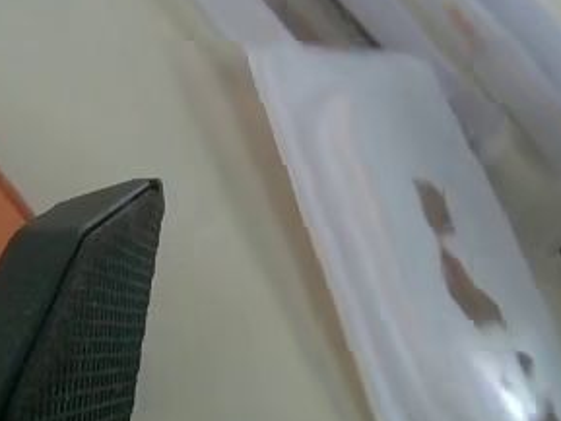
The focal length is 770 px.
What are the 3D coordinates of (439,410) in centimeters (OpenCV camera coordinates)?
(4.5, 5.6, 22.1)

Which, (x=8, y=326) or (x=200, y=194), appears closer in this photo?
(x=8, y=326)

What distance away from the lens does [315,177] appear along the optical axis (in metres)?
0.244

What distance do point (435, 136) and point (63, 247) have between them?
232mm

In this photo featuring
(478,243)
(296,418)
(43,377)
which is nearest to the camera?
(43,377)

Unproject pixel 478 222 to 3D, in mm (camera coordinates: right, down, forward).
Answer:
(72, 4, 280)

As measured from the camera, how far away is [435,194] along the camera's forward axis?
0.270 meters

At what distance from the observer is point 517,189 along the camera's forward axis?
0.344m

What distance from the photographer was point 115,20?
0.253m

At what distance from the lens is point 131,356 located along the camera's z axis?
9.1 centimetres

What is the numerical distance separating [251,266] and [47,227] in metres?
0.138

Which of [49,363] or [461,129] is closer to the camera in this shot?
[49,363]

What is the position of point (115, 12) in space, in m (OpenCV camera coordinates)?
(-0.055, -0.066, 0.256)

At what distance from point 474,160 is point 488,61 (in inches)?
5.04

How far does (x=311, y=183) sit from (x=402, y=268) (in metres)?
0.039

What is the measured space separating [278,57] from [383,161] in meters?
0.052

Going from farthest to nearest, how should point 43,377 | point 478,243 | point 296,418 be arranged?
point 478,243 > point 296,418 > point 43,377

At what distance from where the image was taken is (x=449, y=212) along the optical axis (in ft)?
0.885

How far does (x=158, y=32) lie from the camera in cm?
26.2

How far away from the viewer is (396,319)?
0.231 meters

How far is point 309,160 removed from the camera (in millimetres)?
246

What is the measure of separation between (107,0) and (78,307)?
20.4 centimetres

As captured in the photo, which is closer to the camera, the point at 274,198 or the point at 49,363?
the point at 49,363
